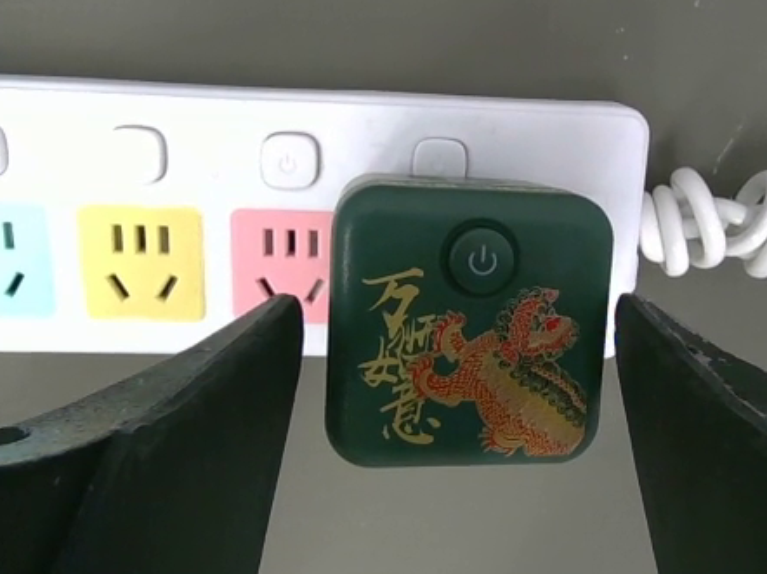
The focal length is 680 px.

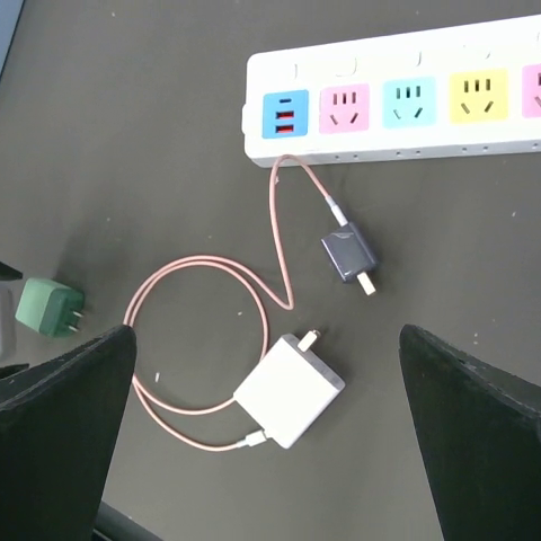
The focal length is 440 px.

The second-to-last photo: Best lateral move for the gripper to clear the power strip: right.
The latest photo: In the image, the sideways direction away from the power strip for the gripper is left.
